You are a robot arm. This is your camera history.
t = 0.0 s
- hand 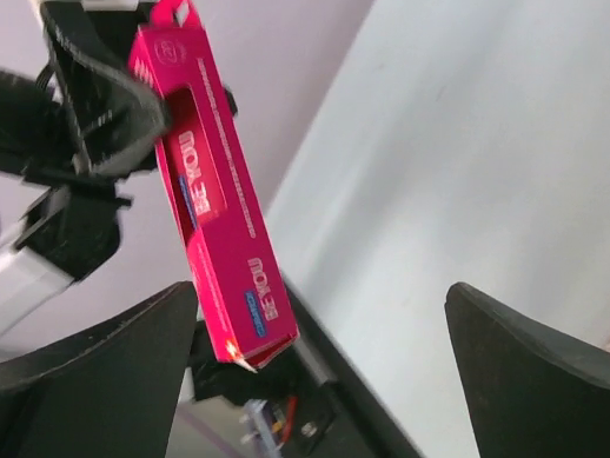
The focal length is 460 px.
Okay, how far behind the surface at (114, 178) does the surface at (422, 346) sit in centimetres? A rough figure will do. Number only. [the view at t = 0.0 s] 17
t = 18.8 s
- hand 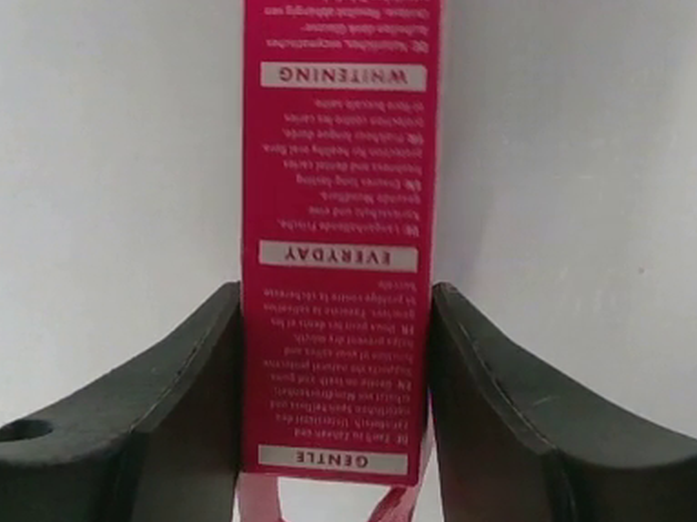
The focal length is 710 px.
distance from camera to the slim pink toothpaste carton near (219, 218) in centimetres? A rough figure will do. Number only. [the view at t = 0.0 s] 21
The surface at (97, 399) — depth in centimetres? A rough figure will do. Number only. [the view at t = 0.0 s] 9
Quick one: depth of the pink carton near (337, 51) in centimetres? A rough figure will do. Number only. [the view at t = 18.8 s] 12
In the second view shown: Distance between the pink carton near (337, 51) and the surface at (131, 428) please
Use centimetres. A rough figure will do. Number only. 7
